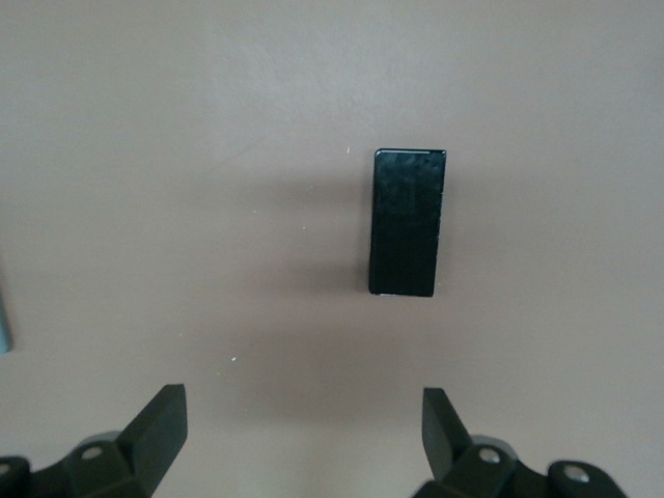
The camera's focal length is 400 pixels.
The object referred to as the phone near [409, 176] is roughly 15.7 centimetres long.
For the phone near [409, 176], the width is 6.9 centimetres.
